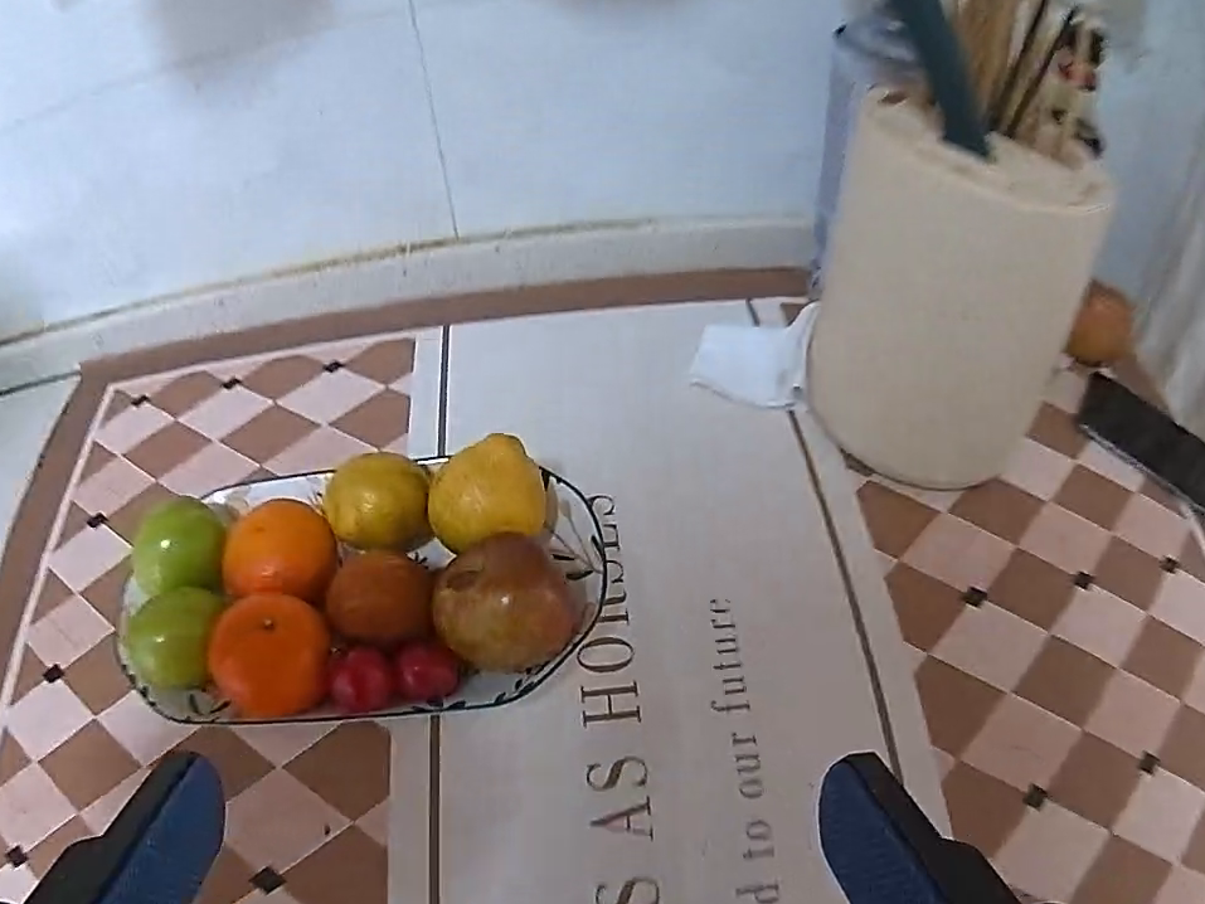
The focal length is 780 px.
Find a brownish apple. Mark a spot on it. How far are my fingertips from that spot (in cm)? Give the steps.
Where the fingertips would meet: pixel (525, 758), depth ≈ 12.9 cm
Brownish apple: pixel (503, 599), depth ≈ 34.5 cm
Forward = object depth − fingertip depth = 34.5 − 12.9 = 21.6 cm
Right of the fingertips ≈ -0.8 cm
Down from the fingertips ≈ -1.2 cm
Straight-line distance = √(forward² + right² + down²) = √(21.6² + (-0.8)² + (-1.2)²) = 21.6 cm
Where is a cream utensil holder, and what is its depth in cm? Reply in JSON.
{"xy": [953, 316], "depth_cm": 33.9}
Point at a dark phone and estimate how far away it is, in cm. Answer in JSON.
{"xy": [1161, 448], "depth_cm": 41.7}
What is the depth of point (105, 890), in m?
0.077
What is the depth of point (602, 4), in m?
0.405
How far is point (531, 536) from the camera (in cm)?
38.9
